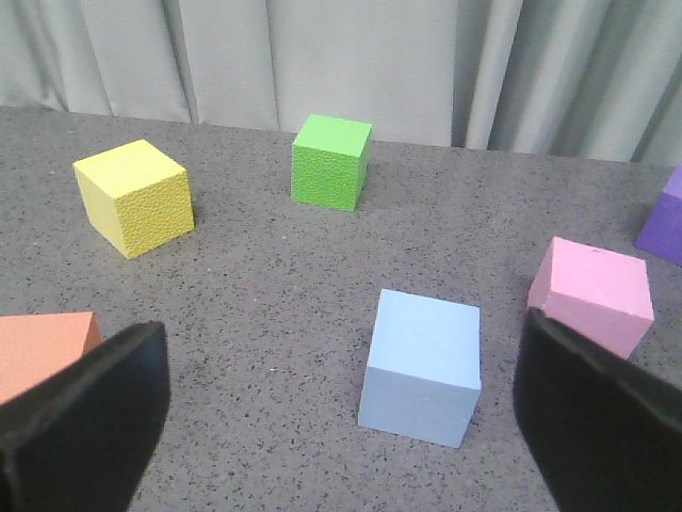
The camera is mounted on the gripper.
Input: width of the yellow cube near 135,194?
Output: approximately 8.9 centimeters
Input: The blue block near 422,376 vs the pink cube near 590,288, which is nearer the lens?
Output: the blue block
Input: Measured side to side, is the blue block near 422,376 larger than 4 centimeters?
Output: yes
